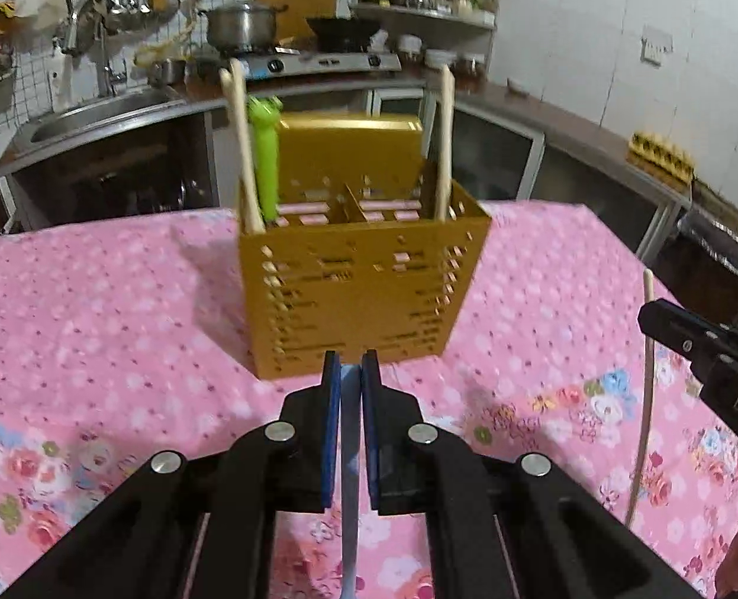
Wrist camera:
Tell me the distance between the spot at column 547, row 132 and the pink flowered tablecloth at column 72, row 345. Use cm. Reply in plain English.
They're about 130.4 cm apart.
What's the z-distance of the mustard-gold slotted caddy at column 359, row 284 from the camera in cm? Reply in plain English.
Maybe 21.8 cm.
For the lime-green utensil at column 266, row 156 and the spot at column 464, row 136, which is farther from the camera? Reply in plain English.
the spot at column 464, row 136
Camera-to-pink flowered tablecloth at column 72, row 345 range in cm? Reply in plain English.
It's roughly 23.9 cm from the lens.
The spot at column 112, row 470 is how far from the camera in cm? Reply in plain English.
The camera is 18.1 cm from the spot at column 112, row 470.
